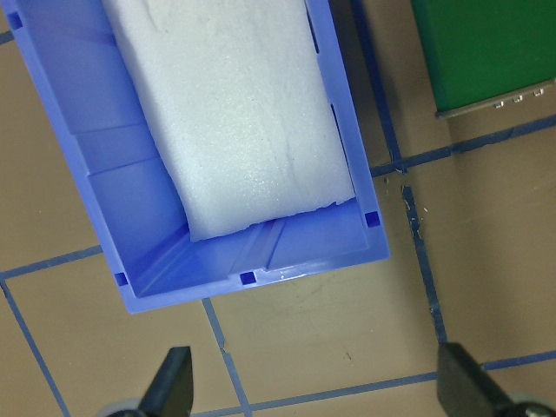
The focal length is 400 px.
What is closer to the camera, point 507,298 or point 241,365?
point 507,298

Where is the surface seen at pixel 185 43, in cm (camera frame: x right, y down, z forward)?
(-8.4, -14.8, 35.6)

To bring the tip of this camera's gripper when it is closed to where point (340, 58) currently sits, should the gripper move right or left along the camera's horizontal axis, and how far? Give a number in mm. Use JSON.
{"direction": "right", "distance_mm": 24}

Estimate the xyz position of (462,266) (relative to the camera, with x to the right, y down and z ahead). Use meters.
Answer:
(0.184, 0.057, 0.408)

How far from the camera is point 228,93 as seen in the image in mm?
362

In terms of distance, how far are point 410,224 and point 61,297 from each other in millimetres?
408

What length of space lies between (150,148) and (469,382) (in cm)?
33.1

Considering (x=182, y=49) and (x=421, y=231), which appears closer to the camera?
(x=182, y=49)

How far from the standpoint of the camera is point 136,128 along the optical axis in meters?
0.362

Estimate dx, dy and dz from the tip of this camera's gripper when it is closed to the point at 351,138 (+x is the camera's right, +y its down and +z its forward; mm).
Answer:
(33, -103, 95)

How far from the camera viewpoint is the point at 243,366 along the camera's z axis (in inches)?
18.53

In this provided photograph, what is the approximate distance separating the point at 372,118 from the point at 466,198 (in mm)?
120

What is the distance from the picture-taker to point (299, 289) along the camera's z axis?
1.433 ft

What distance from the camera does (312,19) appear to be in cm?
24.1

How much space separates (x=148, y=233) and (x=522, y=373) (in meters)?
0.411

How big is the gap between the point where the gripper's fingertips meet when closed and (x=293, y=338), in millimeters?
306

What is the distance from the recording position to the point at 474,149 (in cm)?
37.7

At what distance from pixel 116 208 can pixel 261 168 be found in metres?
0.131

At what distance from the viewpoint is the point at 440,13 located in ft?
0.952

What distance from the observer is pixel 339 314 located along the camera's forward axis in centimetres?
43.8

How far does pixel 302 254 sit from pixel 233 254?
0.225 feet

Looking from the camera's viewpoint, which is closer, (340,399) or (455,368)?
(455,368)

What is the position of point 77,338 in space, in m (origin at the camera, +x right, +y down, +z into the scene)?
(-0.247, 0.157, 0.491)

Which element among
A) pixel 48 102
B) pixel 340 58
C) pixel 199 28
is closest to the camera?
pixel 340 58

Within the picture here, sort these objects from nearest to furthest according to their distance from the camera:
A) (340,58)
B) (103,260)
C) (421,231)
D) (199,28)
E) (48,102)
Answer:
(340,58), (48,102), (199,28), (421,231), (103,260)

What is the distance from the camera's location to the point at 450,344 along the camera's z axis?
14.0 centimetres

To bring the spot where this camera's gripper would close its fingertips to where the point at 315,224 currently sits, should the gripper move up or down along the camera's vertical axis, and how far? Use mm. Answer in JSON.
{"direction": "up", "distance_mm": 45}
